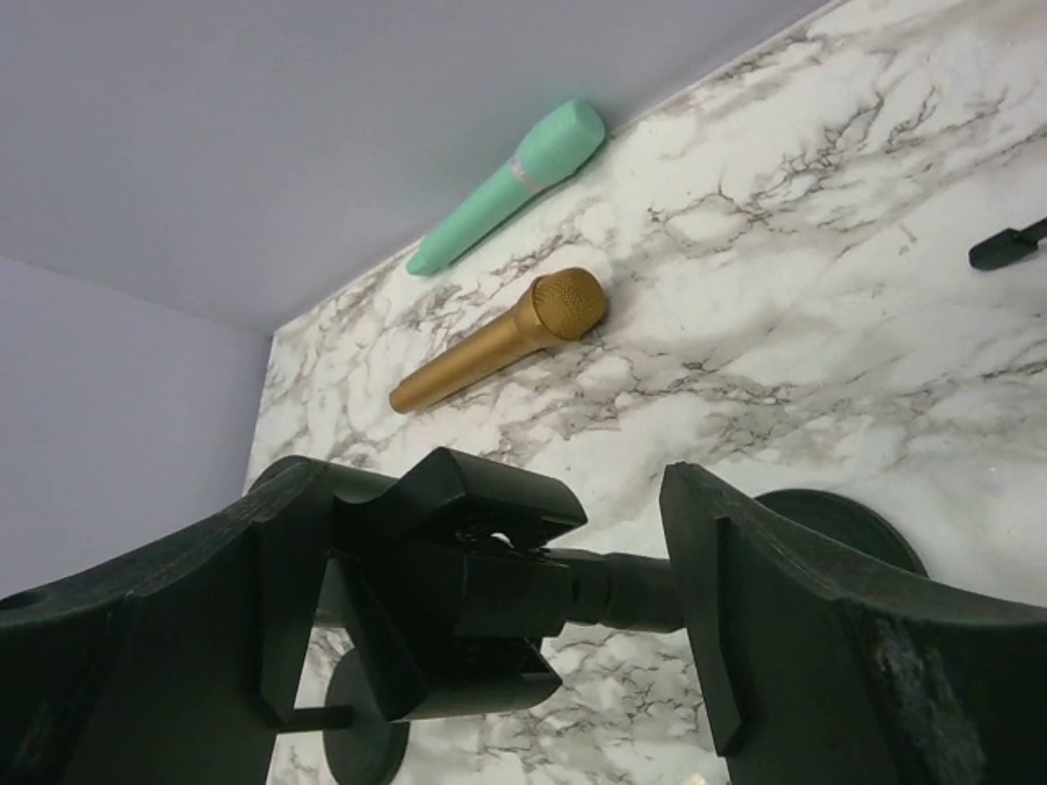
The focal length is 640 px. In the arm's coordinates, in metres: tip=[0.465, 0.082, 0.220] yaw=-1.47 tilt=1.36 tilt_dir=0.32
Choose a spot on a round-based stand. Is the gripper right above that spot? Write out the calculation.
Round-based stand: at (826, 514)
Spot straight below the gripper: (501, 480)
Error right in the picture ~ -0.001 m
Error up in the picture ~ 0.022 m (measured in the arm's xy plane; from this camera angle, the point appears below the landing spot)
Picture right, in the arm's axes = (cos(yaw), sin(yaw)) = (cos(-1.47), sin(-1.47)) = (0.101, -0.995)
Picture up, in the arm's axes = (-sin(yaw), cos(yaw)) = (0.995, 0.101)
Move = error right * picture right + error up * picture up = -0.001 * (0.101, -0.995) + 0.022 * (0.995, 0.101) = (0.022, 0.003) m
Target = tip + move = (0.465, 0.082) + (0.022, 0.003) = (0.487, 0.085) m
Distance to move = sqrt(0.022**2 + 0.003**2) = 0.022 m
Lined up (within 0.02 m)? 0.022 >= 0.02, so no
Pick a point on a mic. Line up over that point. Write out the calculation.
Mic: at (561, 306)
Spot straight below the gripper: (501, 480)
Error right in the picture ~ -0.131 m (measured in the arm's xy plane; from this camera angle, the point appears right of the landing spot)
Error up in the picture ~ 0.174 m
Picture right, in the arm's axes = (cos(yaw), sin(yaw)) = (cos(-1.47), sin(-1.47)) = (0.101, -0.995)
Picture up, in the arm's axes = (-sin(yaw), cos(yaw)) = (0.995, 0.101)
Move = error right * picture right + error up * picture up = -0.131 * (0.101, -0.995) + 0.174 * (0.995, 0.101) = (0.160, 0.148) m
Target = tip + move = (0.465, 0.082) + (0.160, 0.148) = (0.625, 0.230) m
Distance to move = sqrt(0.160**2 + 0.148**2) = 0.218 m
Already lined up (within 0.02 m)? 0.218 >= 0.02, so no
